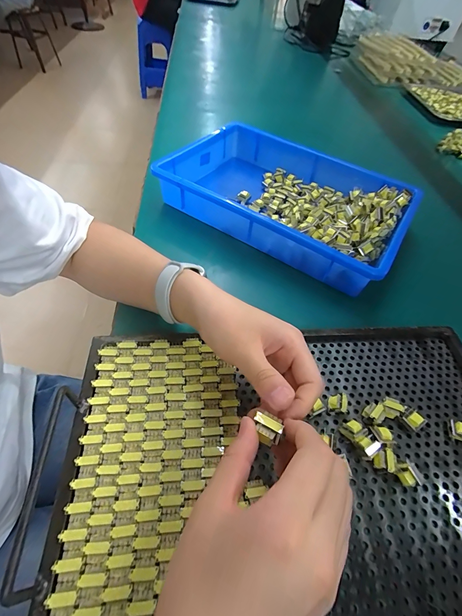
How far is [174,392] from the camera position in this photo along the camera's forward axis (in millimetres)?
283

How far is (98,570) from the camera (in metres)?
0.20

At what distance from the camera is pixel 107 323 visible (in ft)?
3.90

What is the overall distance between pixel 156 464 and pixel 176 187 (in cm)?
36.8

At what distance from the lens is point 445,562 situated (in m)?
0.23

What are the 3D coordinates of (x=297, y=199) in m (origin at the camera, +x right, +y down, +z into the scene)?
(0.113, -0.184, 0.492)

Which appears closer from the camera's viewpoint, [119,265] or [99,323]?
[119,265]

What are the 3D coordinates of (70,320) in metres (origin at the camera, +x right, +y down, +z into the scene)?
(-0.641, 0.051, 1.158)

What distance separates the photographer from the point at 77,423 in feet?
0.86

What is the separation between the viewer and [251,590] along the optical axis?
0.12 m

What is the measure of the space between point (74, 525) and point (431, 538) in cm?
28.5

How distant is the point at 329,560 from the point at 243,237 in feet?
1.24

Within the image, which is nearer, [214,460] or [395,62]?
[214,460]

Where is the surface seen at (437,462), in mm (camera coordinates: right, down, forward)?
(195, 146, 275)

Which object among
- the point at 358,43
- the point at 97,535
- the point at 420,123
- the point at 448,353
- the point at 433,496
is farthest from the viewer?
the point at 358,43

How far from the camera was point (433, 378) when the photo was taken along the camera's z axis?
1.071 ft

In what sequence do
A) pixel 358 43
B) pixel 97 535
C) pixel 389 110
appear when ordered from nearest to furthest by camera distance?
1. pixel 97 535
2. pixel 389 110
3. pixel 358 43

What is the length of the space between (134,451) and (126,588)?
0.282ft

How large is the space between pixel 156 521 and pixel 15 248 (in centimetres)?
28.3

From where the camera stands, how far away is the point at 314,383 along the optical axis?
8.46 inches

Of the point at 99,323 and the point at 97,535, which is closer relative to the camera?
the point at 97,535

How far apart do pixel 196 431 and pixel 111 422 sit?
7.6 centimetres

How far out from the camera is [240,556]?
129 mm
